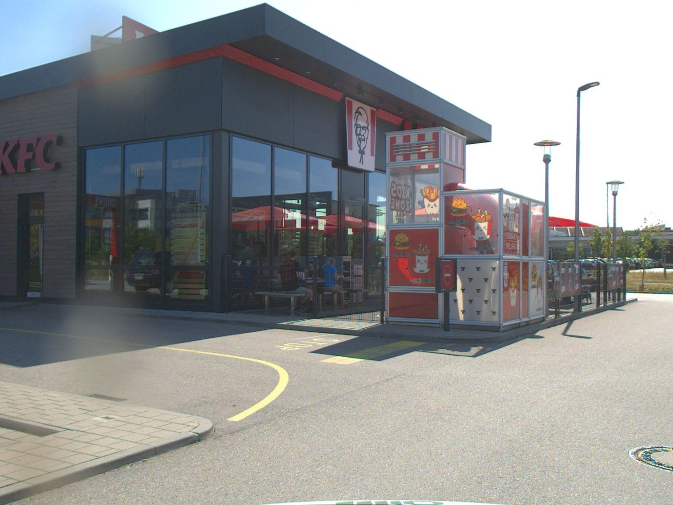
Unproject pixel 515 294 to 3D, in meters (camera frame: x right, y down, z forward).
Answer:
(3.49, 0.78, 13.13)

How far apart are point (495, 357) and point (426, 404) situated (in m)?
3.50

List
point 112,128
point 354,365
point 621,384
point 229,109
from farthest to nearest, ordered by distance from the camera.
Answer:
1. point 112,128
2. point 229,109
3. point 354,365
4. point 621,384

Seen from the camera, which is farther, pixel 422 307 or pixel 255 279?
pixel 255 279

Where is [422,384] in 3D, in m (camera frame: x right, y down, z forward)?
(1.00, 1.47, 7.87)

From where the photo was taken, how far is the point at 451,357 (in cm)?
1009

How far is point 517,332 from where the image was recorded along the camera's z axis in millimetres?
12619

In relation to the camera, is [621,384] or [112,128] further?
[112,128]

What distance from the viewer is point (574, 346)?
11428 millimetres

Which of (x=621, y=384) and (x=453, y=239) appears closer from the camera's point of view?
(x=621, y=384)

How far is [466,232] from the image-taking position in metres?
14.2

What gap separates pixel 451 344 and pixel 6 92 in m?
15.2

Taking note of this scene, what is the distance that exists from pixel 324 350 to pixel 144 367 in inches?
109

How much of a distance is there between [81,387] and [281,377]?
90.8 inches

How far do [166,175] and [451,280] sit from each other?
8093 mm

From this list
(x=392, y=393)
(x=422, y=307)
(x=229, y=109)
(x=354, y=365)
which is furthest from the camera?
(x=229, y=109)

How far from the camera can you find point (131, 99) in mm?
17417

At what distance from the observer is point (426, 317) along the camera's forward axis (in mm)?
13366

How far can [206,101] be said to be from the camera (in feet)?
53.0

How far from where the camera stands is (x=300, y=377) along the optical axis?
8.40 meters

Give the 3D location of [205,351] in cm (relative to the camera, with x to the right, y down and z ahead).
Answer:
(-201, 144, 1047)

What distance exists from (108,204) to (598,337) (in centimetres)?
1818

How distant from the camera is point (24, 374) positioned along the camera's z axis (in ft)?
27.8
